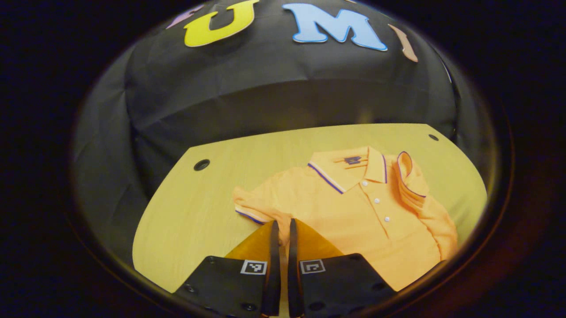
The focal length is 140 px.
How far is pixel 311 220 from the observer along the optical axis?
194mm

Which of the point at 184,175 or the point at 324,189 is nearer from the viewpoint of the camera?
the point at 324,189

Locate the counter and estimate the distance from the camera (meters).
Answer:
(190, 220), 0.209 meters

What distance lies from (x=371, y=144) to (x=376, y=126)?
0.152 m

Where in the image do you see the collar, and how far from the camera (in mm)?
(353,160), 292 mm

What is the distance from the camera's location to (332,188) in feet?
0.796

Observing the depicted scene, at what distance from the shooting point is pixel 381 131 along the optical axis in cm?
37.8

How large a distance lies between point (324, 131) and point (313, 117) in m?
0.073

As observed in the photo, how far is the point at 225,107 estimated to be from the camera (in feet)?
1.414

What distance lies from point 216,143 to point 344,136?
0.427 metres

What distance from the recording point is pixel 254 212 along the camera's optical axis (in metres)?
0.180

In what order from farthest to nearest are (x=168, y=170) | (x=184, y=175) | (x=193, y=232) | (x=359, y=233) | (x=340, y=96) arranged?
(x=168, y=170), (x=340, y=96), (x=184, y=175), (x=193, y=232), (x=359, y=233)

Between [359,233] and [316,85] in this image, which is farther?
[316,85]

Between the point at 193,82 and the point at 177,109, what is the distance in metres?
0.144

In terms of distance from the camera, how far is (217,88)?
0.388 m

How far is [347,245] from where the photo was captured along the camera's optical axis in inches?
5.66

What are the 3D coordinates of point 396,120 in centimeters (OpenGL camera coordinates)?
(46.9, 19.3, -41.3)

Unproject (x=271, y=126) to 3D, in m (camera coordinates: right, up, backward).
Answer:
(-0.036, 0.140, -0.477)

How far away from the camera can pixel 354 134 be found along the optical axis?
0.385m
